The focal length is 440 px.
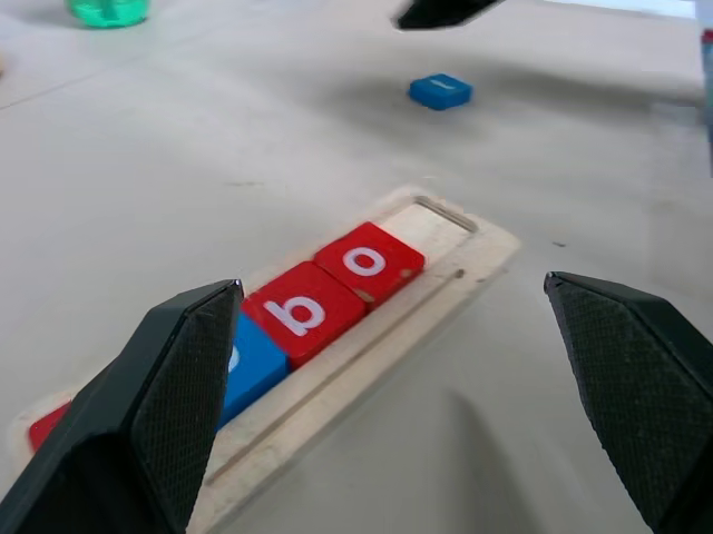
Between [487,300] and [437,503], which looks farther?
[487,300]

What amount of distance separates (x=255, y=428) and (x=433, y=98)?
226 mm

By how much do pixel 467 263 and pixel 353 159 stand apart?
0.092 m

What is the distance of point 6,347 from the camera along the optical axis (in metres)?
0.141

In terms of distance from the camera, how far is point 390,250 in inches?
6.46

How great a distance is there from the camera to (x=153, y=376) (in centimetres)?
6.3

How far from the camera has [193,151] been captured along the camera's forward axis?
234mm

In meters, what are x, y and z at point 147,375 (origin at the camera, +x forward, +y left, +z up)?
(0.062, 0.030, -0.015)

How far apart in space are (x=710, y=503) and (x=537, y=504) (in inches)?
2.19

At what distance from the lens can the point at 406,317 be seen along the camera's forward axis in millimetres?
151

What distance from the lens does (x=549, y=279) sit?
106mm

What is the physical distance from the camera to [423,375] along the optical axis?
13.5 centimetres

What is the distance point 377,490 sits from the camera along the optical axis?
0.110 meters

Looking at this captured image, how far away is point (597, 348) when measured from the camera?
8.3cm

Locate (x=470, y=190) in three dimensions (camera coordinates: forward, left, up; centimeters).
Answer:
(21.0, -5.5, 3.8)

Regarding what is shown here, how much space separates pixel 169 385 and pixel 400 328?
0.093m

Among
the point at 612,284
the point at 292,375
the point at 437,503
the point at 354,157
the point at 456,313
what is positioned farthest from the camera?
the point at 354,157

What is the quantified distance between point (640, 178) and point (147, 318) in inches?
9.24

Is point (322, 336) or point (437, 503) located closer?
point (437, 503)

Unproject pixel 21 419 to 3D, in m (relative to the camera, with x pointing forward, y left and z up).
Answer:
(0.121, 0.095, -0.042)

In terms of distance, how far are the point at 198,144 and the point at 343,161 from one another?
8.2cm

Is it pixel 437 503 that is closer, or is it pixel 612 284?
pixel 612 284

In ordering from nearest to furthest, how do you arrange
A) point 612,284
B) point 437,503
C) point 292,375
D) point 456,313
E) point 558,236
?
point 612,284 < point 437,503 < point 292,375 < point 456,313 < point 558,236
